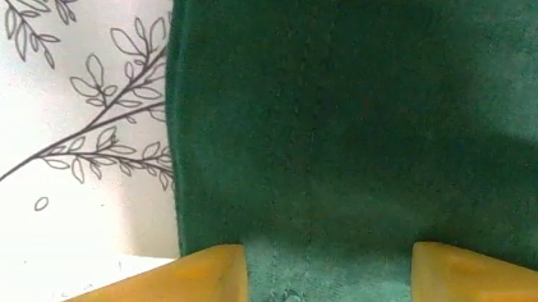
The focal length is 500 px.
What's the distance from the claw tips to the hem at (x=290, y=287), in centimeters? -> about 1.2 centimeters
